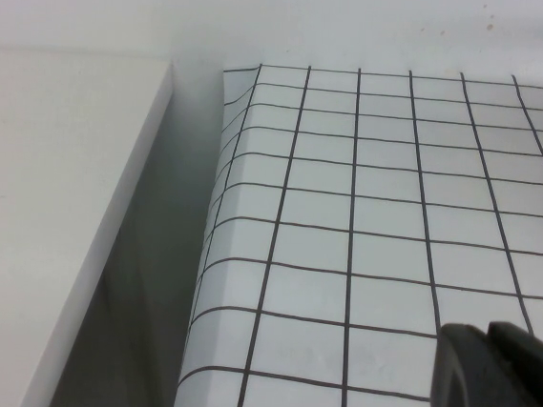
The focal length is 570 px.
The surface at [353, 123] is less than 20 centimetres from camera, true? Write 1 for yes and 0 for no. 0
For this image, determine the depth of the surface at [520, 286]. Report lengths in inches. 14.2
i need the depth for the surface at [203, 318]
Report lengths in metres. 0.336
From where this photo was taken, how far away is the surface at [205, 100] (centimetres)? 62.6
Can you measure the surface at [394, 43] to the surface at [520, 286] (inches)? 11.8
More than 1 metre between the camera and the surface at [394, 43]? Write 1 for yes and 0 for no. 0
